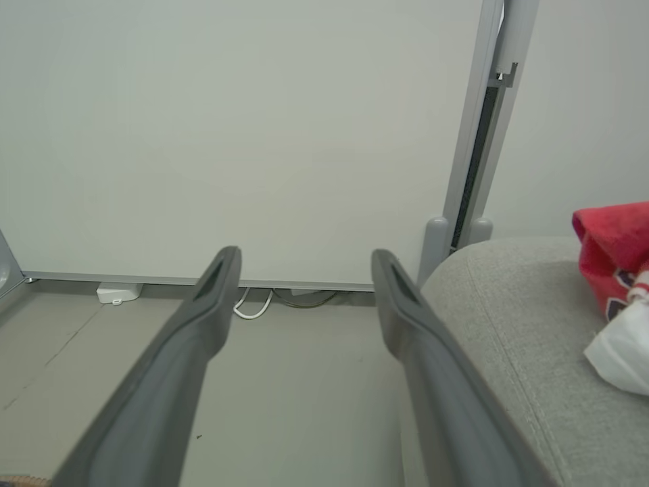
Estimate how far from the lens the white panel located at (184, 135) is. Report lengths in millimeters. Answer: About 568 mm.
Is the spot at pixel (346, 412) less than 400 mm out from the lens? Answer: No.
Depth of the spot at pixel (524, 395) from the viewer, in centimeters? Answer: About 20.9 cm.
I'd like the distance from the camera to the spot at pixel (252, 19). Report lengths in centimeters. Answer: About 47.8 cm.
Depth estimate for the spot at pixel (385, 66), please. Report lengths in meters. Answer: About 0.505 m.
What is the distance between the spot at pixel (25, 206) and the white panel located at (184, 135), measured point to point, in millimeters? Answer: About 408 mm.
